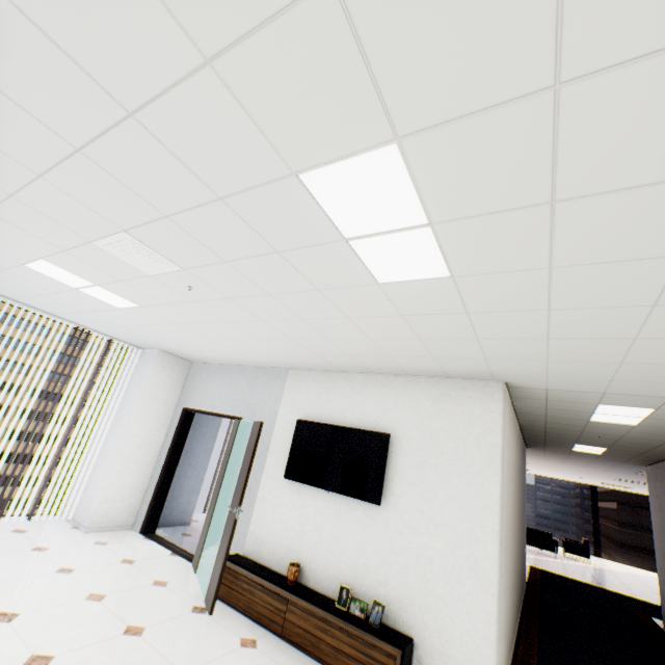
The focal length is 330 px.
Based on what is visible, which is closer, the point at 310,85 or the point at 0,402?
the point at 310,85

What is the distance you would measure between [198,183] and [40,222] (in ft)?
5.45

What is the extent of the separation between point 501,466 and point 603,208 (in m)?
2.90

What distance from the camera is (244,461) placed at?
4277 mm

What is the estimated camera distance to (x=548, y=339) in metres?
2.56

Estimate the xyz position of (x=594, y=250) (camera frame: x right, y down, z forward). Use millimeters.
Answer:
(1255, -390, 1591)

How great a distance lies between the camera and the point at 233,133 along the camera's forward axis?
1.38 m

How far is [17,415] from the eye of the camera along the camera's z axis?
54.7m

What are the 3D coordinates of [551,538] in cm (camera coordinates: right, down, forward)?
(808, 762, 1229)

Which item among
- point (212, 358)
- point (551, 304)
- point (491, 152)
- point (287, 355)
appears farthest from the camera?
point (212, 358)

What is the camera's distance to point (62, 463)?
59.9m

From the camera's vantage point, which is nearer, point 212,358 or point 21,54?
point 21,54

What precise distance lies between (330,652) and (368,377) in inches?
113

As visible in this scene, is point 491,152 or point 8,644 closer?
point 491,152

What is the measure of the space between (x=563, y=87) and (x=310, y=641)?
451cm

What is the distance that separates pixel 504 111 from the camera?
1090 millimetres

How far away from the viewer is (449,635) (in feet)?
10.3

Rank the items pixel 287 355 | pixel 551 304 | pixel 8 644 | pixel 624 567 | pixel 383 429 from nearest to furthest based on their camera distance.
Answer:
1. pixel 551 304
2. pixel 8 644
3. pixel 383 429
4. pixel 287 355
5. pixel 624 567

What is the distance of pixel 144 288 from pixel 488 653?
4.63m

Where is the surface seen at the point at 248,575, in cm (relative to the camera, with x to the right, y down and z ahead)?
(-99, 286, 393)

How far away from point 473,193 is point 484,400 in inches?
116

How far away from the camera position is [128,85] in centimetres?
128

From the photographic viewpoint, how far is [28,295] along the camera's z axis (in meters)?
4.45
